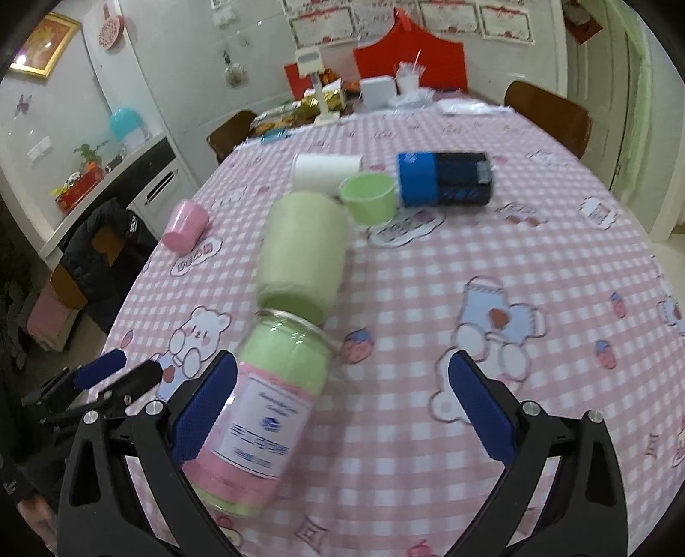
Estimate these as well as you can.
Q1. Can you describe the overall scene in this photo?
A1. A table with a checked, cartoon-patterned covering fills most of the view, with several containers and cups lying or standing on it. More items are gathered at the far end, near some chairs. Behind the table are pale walls with papers and small decorations hanging on them.

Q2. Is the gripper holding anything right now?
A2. No, its blue-padded fingers are open and not gripping anything.

Q3. Do you think the surface at (540, 346) or the surface at (260, 423) is closer to the camera?
A3. The surface at (260, 423).

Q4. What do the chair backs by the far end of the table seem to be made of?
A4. Brown wood

Q5. I want the one farther from the camera, the surface at (411, 366) or the spot near (428, 291).
A5. The spot near (428, 291).

